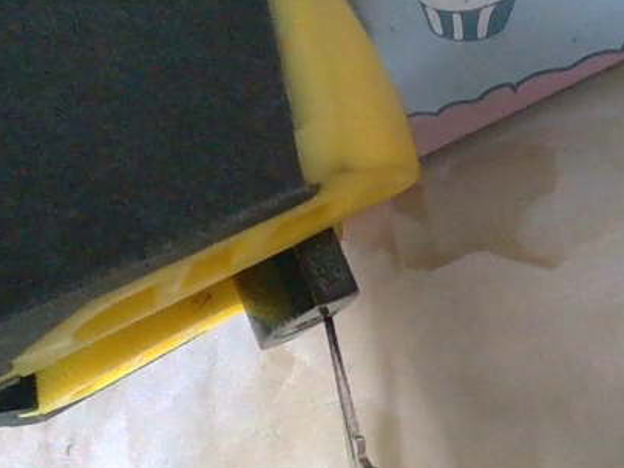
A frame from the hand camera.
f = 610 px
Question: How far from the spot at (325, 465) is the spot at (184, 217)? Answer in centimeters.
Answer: 8.0 cm or so.

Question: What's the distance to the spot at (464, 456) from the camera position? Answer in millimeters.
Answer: Roughly 100 mm.

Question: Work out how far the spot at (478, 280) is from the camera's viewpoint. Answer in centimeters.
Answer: About 11.3 cm.

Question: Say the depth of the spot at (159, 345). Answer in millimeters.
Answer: The camera is 105 mm from the spot at (159, 345).

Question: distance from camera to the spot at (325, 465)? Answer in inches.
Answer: About 4.8 in from the camera.

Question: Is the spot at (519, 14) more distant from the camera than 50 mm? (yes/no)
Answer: yes

